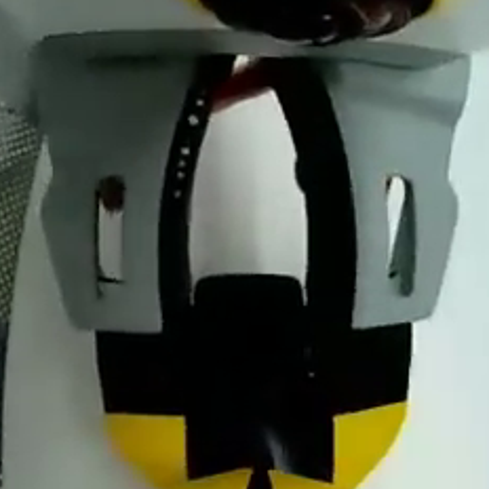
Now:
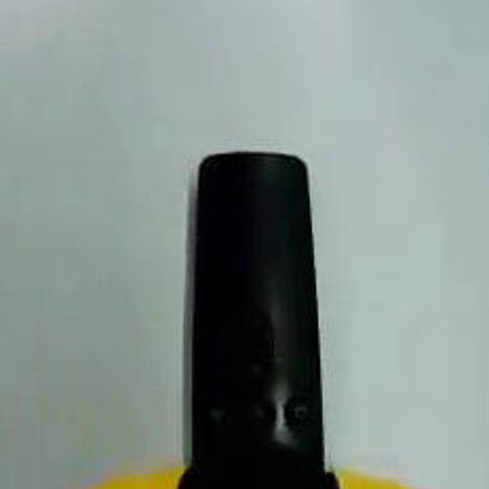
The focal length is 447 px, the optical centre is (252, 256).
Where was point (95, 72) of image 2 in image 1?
out of view
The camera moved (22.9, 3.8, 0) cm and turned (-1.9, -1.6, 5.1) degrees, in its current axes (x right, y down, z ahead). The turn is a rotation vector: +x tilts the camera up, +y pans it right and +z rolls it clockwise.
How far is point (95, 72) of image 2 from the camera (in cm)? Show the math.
Match in image 1: out of view, so can't triangulate
Depth ≈ 18.1 cm
